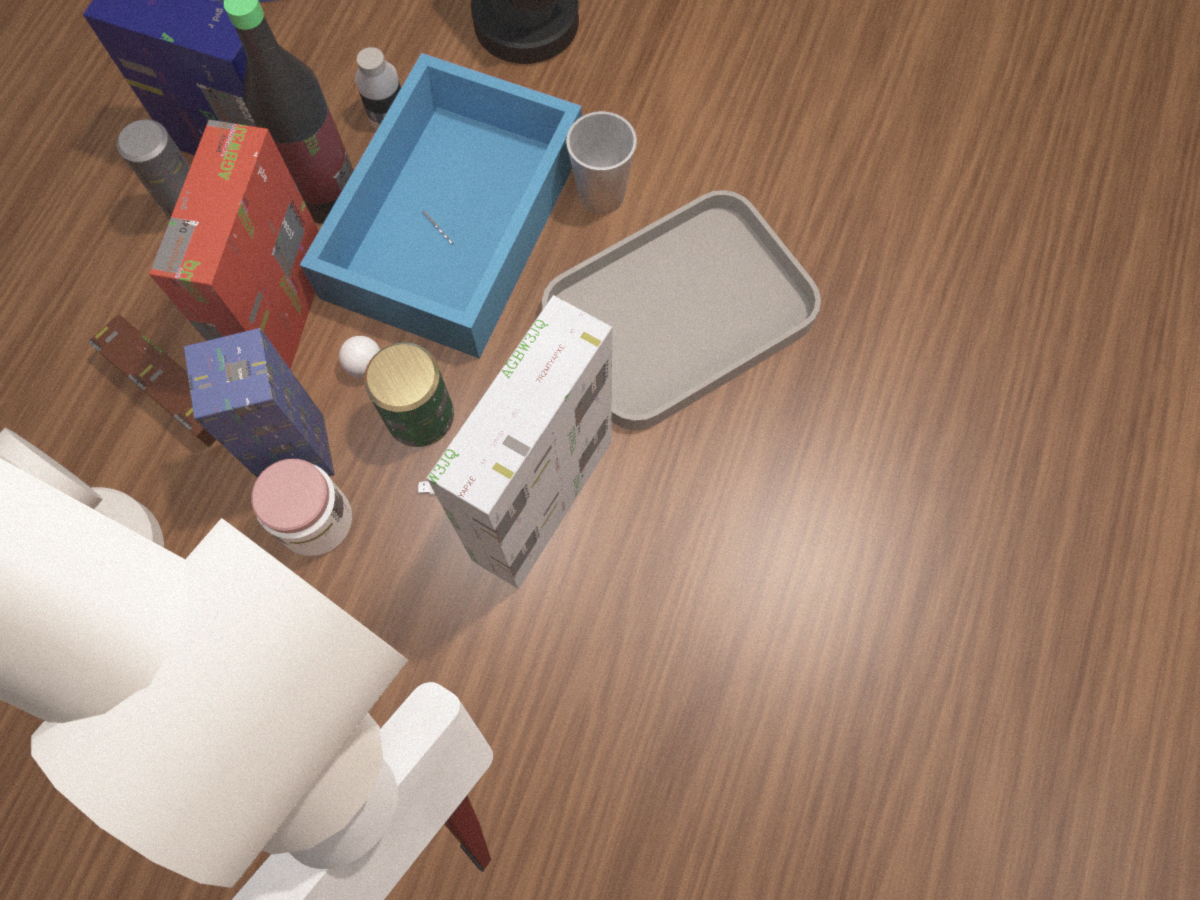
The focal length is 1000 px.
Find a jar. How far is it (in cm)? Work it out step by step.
Position in the image: (301, 507)
Edge pixels: (264, 470), (338, 544)
Span in the image = sqrt((338 - 264)^2 + (544 - 470)^2) = 105 px
True span: about 10.8 cm
Distance from the camera = focal length * true span / span in the image = 1000 * 10.8 / 105 = 102.9 cm
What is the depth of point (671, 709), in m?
0.975
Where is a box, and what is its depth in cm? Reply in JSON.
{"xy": [255, 403], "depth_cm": 86.0}
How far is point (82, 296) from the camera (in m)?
1.133
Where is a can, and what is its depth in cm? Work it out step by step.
Position in the image: (409, 394)
Edge pixels: (378, 410), (442, 378)
Span in the image = sqrt((442 - 378)^2 + (410 - 378)^2) = 72 px
True span: about 7.0 cm
Distance from the camera = focal length * true span / span in the image = 1000 * 7.0 / 72 = 97.2 cm
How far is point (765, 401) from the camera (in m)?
1.084
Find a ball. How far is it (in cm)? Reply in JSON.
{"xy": [357, 354], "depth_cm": 105.8}
